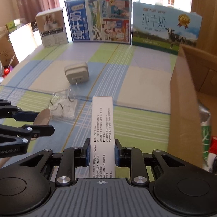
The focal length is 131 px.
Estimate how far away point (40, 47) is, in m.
0.575
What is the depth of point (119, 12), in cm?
39.7
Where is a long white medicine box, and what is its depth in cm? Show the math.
Position in the image: (102, 122)
Endpoints: (90, 137), (114, 137)
Size in the image = 114 - 90 = 24 px
Physical size: about 2.1 cm
Distance = focal length * physical size / size in the image = 131 * 2.1 / 24 = 11.5 cm
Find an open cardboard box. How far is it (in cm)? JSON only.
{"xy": [187, 98], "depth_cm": 17.5}
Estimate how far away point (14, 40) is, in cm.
86.9
